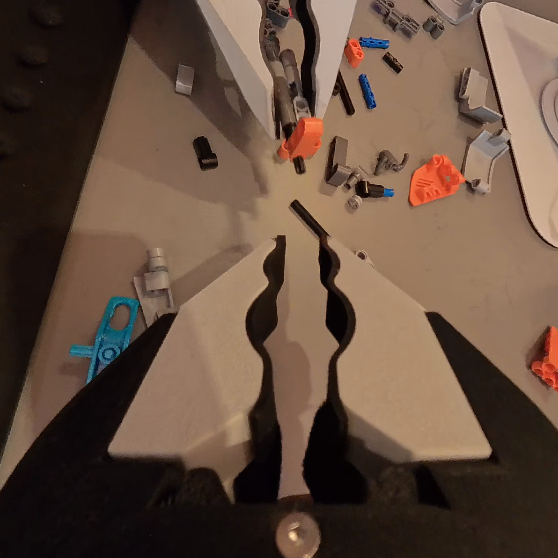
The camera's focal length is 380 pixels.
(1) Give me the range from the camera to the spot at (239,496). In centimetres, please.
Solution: 16.6 centimetres
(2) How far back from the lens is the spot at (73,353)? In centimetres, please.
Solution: 14.8 centimetres
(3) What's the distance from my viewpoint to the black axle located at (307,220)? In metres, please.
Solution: 0.206 metres
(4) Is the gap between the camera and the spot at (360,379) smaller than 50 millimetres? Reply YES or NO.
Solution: NO
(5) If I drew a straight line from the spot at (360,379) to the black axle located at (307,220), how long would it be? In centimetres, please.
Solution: 14.1 centimetres
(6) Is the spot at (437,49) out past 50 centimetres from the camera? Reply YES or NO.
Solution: NO
